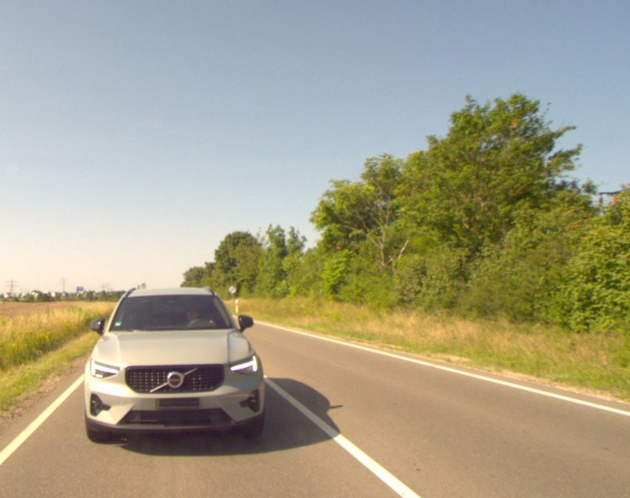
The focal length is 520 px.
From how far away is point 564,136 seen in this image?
67.1ft

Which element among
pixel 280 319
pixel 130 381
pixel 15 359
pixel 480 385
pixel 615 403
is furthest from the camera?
pixel 280 319

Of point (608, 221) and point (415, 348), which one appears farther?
point (415, 348)

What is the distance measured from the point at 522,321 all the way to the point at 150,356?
1194 centimetres

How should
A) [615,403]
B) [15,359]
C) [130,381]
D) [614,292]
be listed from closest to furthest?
1. [130,381]
2. [615,403]
3. [15,359]
4. [614,292]

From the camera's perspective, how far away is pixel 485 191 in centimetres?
1991

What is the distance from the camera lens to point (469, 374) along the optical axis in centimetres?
1127

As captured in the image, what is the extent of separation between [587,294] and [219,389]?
10.6 m

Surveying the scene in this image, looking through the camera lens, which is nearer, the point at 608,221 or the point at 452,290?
the point at 608,221

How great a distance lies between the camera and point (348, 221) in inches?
1195

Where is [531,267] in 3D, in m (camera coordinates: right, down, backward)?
(5.10, 0.55, -15.29)

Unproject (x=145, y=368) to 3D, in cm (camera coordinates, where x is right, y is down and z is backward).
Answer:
(-161, 112, -464)

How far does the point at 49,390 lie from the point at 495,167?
1535cm

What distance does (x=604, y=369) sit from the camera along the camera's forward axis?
1151 centimetres

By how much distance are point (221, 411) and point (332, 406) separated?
330 centimetres

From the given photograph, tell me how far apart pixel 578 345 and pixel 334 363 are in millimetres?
4949

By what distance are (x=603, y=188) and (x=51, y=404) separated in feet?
61.2

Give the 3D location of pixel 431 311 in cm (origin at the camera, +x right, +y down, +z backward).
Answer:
(356, 216, -1922)

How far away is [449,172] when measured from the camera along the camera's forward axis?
19912mm

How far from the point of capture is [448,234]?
827 inches

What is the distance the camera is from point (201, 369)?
479 cm

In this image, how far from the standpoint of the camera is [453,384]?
9879 millimetres

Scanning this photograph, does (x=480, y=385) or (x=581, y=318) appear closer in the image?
(x=480, y=385)
